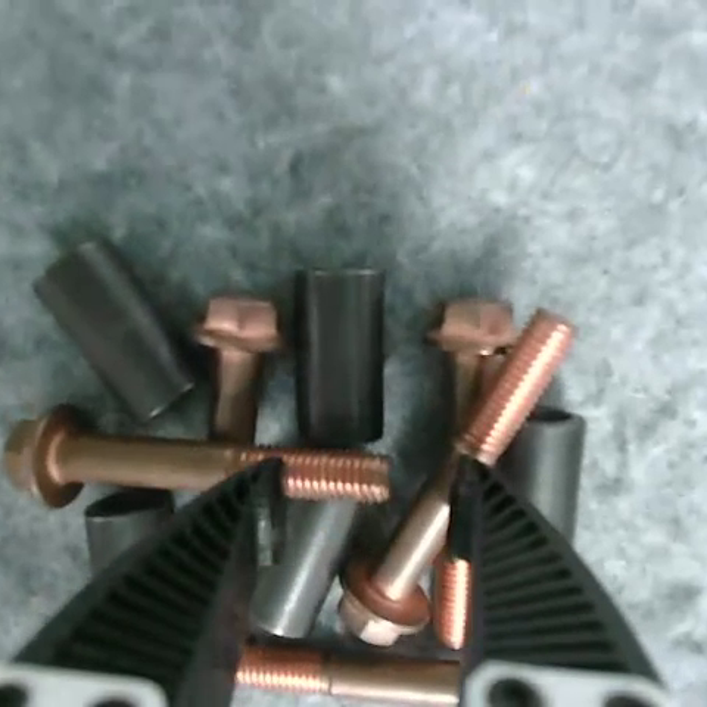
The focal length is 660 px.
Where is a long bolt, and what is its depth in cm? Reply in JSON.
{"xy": [385, 607], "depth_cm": 13.5}
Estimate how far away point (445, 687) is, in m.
0.14
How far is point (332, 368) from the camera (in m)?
0.12
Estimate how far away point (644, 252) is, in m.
0.14
